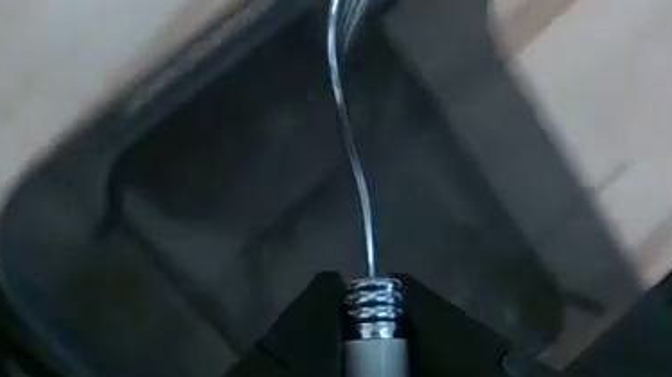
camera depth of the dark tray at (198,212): 8.3 in
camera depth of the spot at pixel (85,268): 8.0 in
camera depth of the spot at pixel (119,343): 8.2 in
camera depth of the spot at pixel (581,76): 9.5 in
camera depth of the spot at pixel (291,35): 8.2 in
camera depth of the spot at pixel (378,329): 3.4 in
